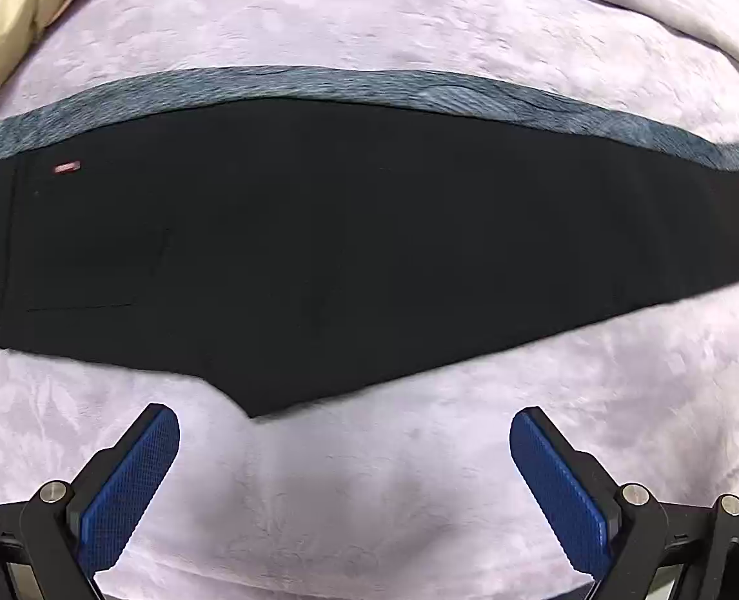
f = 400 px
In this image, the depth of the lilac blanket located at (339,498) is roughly 20.9cm.
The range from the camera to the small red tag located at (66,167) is 19.8cm.
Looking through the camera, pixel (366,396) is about 22.0cm away.
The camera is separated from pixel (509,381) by 23.0cm.
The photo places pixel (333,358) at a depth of 21.4cm.
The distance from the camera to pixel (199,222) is 21.2cm.
